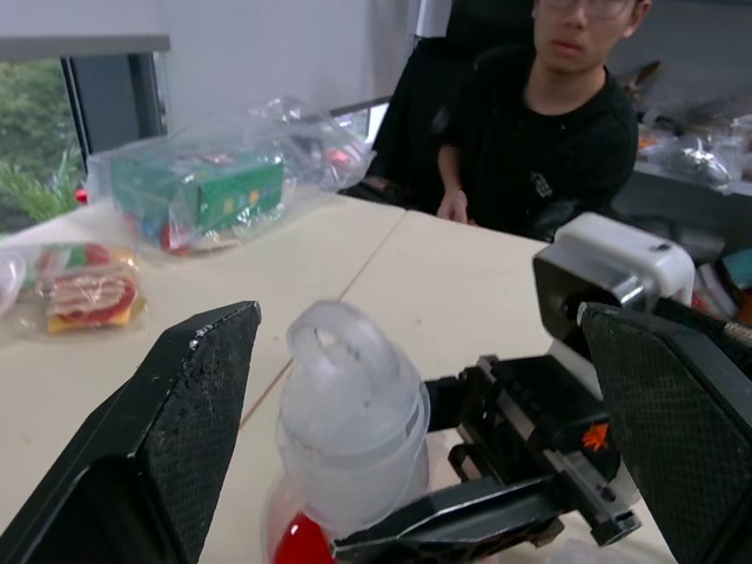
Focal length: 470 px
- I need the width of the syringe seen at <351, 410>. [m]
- ~0.046m
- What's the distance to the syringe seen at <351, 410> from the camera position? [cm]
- ~12.7cm
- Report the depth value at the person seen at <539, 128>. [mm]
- ~893mm
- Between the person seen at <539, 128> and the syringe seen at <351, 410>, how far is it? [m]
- ~0.897m
